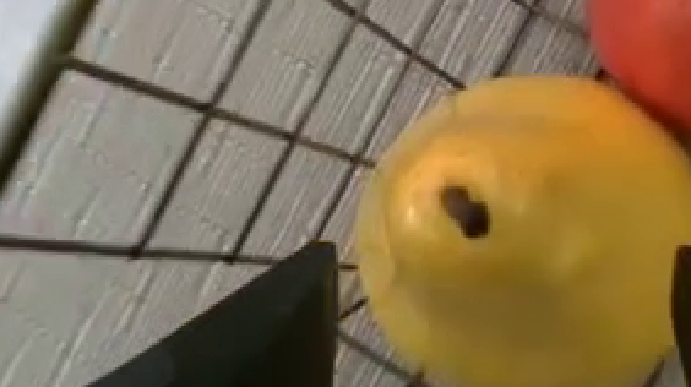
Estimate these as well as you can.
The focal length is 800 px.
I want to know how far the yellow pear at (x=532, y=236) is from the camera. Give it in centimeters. 13.0
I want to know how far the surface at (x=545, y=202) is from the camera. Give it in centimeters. 13.0
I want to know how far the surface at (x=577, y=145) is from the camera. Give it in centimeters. 13.9
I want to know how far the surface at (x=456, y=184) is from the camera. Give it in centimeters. 13.1
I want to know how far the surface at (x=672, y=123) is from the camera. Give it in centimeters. 15.9
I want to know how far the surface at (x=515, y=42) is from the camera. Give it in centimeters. 22.0
